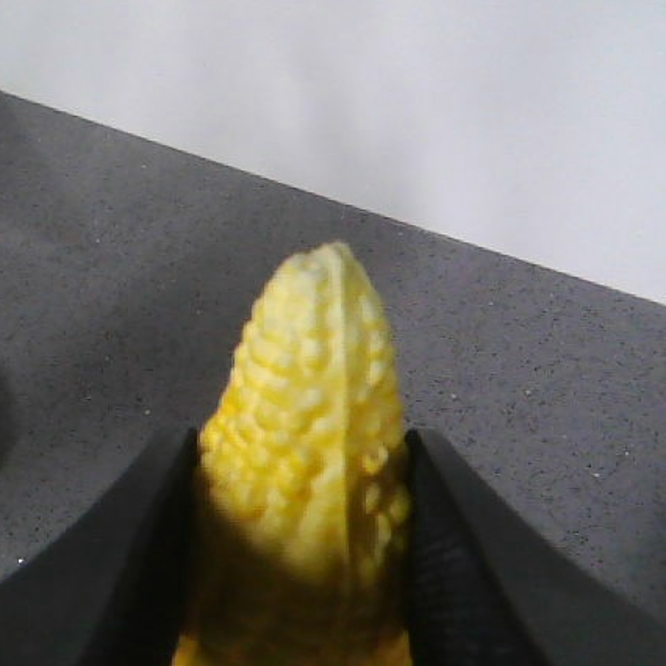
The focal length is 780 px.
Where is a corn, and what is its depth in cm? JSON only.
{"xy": [300, 493], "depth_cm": 10.1}
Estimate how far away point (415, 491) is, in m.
0.108
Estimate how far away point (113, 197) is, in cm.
77.4
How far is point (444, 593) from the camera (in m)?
0.094
